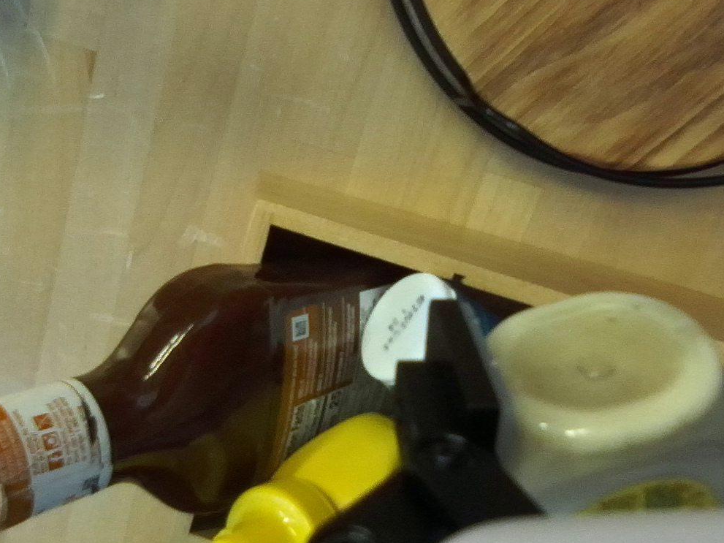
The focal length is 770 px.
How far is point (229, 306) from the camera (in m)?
0.239
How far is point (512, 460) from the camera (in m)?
0.150
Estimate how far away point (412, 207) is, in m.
0.338
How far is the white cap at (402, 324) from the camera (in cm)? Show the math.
Actual span ≈ 4.1 cm
Edge pixels: (375, 378), (429, 273)
Apparent span = √((429 - 375)² + (378 - 273)²) = 118 px
Depth = focal length · actual span / apparent span = 770 · 4.1 / 118 = 26.8 cm
